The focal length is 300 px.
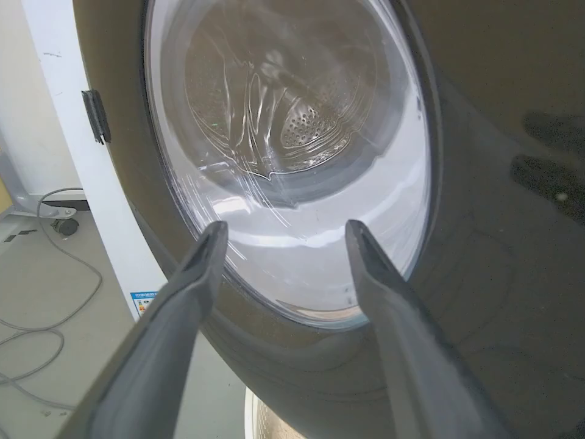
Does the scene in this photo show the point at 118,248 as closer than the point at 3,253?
Yes

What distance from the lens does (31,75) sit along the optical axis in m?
0.78

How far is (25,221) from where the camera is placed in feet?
3.13

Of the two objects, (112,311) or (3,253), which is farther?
(3,253)

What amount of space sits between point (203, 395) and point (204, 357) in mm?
75

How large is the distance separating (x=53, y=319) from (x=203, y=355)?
1.242 ft

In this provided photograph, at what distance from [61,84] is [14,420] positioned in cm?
57.7

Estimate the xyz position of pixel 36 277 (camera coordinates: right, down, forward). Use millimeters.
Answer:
(-687, 157, 774)

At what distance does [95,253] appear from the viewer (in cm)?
85.5

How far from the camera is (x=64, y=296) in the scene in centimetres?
72.7

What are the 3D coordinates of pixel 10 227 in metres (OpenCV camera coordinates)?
(-0.919, 0.027, 0.925)

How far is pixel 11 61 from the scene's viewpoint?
74.7cm

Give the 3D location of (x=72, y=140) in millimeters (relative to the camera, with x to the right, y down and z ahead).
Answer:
(-296, -106, 386)

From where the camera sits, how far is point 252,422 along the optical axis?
358 millimetres

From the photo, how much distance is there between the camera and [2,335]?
0.63m

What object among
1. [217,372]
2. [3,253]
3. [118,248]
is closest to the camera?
[118,248]

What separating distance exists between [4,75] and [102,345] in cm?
78.6

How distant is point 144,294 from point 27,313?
380 mm

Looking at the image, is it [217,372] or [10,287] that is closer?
[217,372]

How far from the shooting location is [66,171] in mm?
941

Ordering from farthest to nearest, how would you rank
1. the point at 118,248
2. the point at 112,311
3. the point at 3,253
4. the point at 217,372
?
the point at 3,253 > the point at 112,311 > the point at 217,372 > the point at 118,248

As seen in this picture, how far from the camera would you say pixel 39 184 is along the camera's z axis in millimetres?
954

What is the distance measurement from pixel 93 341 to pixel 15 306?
0.856 ft
